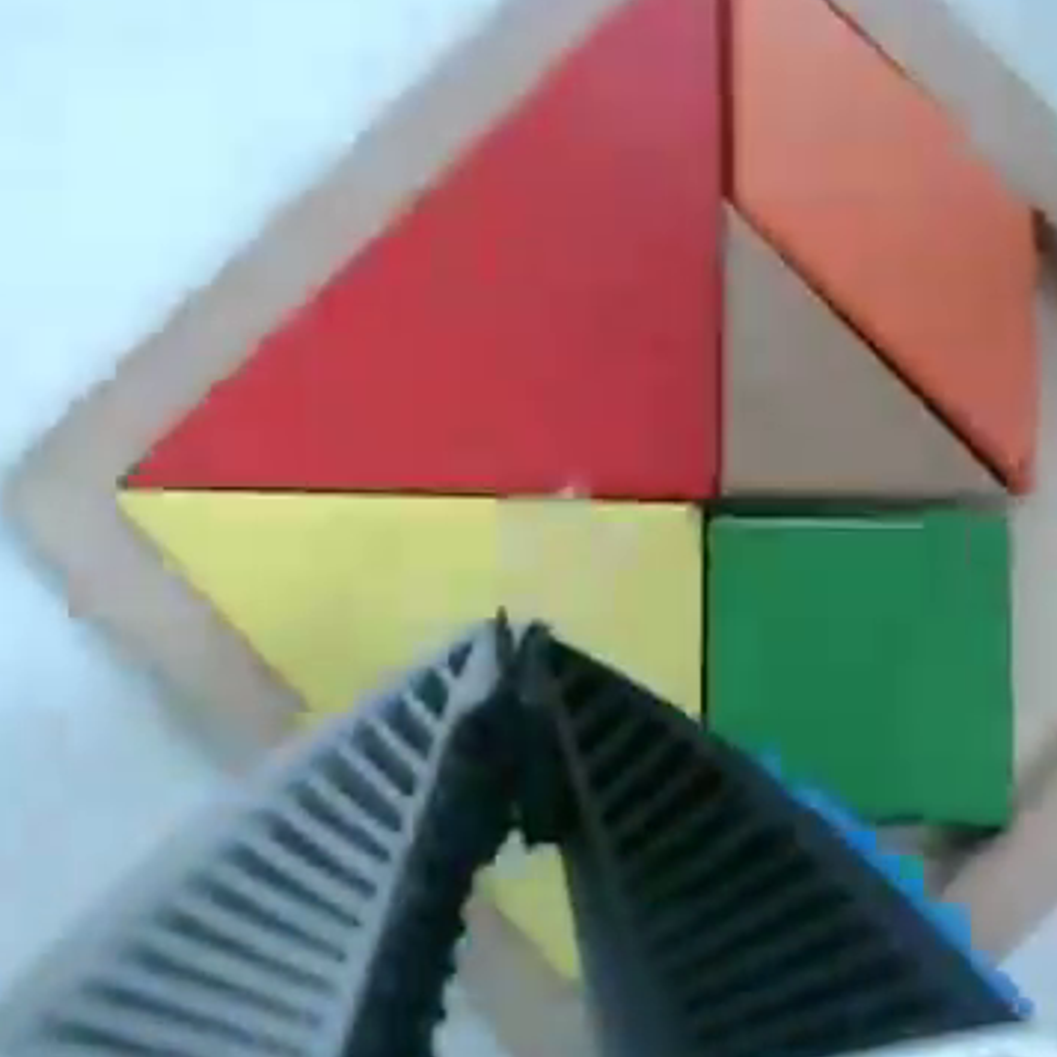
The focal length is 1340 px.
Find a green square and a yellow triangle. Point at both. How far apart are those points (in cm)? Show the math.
Green square: at (859, 648), depth ≈ 14.9 cm
Yellow triangle: at (384, 577), depth ≈ 15.0 cm
Difference in the image plane ≈ 5.4 cm
Depth difference = 15.0 - 14.9 = 0.1 cm
Total distance = √(difference in the image plane² + depth difference²) = √(5.4² + 0.1²) = 5.4 cm
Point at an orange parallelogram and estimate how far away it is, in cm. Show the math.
Position in the image: (889, 194)
Opposite edges: (802, 278), (960, 126)
Size in pixels = √((960 - 802)² + (278 - 126)²) = 219 px
True size ≈ 2.5 cm
Depth = focal length × true size / size in pixels = 1340 × 2.5 / 219 = 15.3 cm
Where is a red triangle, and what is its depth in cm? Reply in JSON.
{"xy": [503, 295], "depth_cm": 15.1}
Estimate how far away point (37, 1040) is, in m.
0.080
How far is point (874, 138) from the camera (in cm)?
15.2
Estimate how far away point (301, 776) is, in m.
0.102
